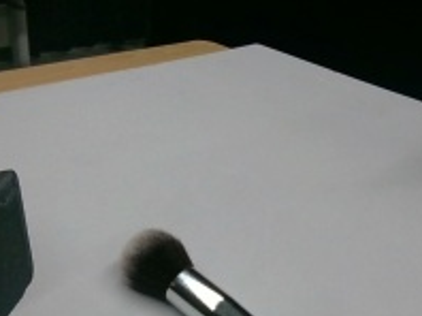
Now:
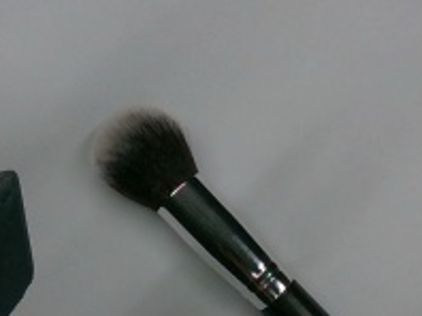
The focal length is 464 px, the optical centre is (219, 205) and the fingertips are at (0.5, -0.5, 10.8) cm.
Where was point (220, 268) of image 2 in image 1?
out of view
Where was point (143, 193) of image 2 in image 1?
[154, 284]
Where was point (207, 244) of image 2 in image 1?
[202, 309]
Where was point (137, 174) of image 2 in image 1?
[148, 270]
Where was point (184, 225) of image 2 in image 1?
[183, 297]
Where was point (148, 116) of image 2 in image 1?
[154, 231]
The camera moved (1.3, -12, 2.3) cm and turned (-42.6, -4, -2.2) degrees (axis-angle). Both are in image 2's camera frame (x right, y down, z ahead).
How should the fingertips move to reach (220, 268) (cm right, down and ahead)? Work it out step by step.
In image 1: out of view, so can't triangulate
Depth by eye ≈ 16.3 cm
Right of the camera = (x - centre x) · depth / focal length = (220 - 219) · 16.3 / 464 = 0.0 cm
Down from the camera = (y - centre y) · depth / focal length = (268 - 205) · 16.3 / 464 = 2.2 cm
Offset = (right, down, depth) - fingertips = (0.0, 2.2, 16.3) - (0.5, -0.5, 10.8) = (-0.5, 2.7, 5.5) cm
Between the fingers? no
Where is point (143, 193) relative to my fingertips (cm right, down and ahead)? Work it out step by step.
In image 1: (154, 284)
Lens distortion: small
With the camera's turn undone = (154, 284) rotated by (42.6, 4, 2.2) degrees = (184, -97)
Disparity in y = -97 - 193 = -290 px
Pixels from centre = -97 - 205 = -302 px
Depth = (focal length · move down - pixels from centre · move ahead) / disparity = (464 · (-12) - (-302) · 2.3) / (-290) = (-5568 - (-694.6)) / (-290) = -4873.4 / (-290) = 16.8 cm
Right of the camera = (x - centre x) · depth / focal length = (143 - 219) · 16.8 / 464 = -2.8 cm
Down from the camera = (y - centre y) · depth / focal length = (193 - 205) · 16.8 / 464 = -0.4 cm
Offset = (right, down, depth) - fingertips = (-2.8, -0.4, 16.8) - (0.5, -0.5, 10.8) = (-3.3, 0.1, 6.0) cm
Between the fingers? no
